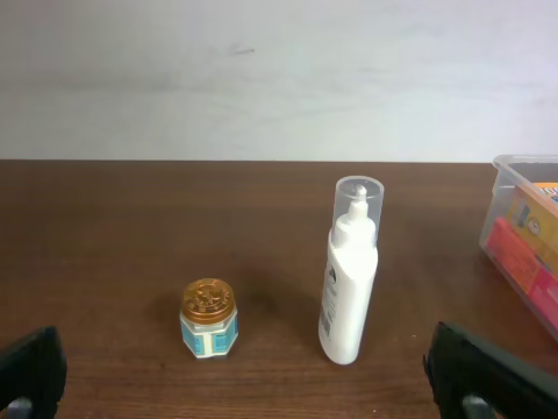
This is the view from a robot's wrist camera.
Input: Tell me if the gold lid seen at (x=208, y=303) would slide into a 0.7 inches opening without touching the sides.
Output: no
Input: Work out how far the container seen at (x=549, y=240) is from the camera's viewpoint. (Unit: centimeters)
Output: About 31.4 centimeters.
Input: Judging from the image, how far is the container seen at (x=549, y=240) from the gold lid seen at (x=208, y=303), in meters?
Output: It comes to 0.288 meters.
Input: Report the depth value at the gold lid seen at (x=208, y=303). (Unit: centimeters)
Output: Looks like 27.4 centimeters.
